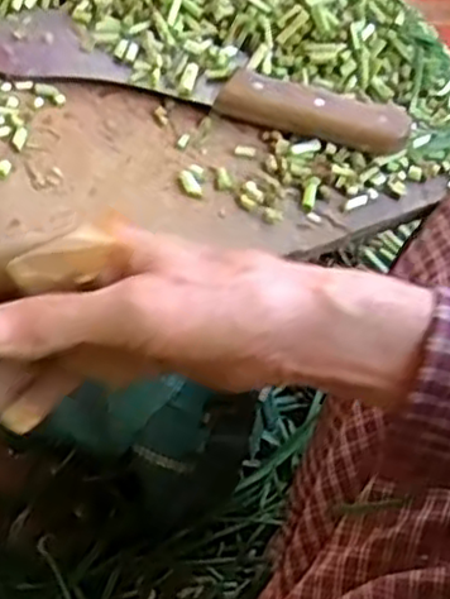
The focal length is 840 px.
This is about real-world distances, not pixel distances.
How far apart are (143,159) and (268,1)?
13.9 cm

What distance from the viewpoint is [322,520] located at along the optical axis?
1.568 feet

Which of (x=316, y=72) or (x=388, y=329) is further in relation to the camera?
(x=316, y=72)

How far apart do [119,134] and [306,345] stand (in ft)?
0.926

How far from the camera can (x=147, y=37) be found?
55.8 cm

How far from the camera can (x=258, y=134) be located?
0.550 meters

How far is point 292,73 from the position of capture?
0.576 metres

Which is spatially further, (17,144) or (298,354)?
(17,144)

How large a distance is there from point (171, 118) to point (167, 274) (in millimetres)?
283

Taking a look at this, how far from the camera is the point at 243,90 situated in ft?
1.787

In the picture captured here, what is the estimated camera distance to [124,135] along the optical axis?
21.24 inches

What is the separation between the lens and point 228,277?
0.296m

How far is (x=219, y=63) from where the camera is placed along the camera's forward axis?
55.4 centimetres

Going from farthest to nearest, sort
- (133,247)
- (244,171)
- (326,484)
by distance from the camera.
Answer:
(244,171) → (326,484) → (133,247)

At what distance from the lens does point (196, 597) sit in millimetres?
737

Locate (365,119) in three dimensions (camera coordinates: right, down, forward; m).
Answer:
(0.088, -0.111, 0.541)

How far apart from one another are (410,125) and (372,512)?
0.263 m

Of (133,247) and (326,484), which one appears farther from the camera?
(326,484)

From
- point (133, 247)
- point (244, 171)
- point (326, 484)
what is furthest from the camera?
point (244, 171)

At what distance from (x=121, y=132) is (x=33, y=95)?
2.40 inches

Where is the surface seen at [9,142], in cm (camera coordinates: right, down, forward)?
(-13.2, -9.5, 52.1)

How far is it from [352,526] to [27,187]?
0.271 m

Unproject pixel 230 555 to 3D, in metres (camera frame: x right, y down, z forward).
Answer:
(0.006, 0.238, 0.760)
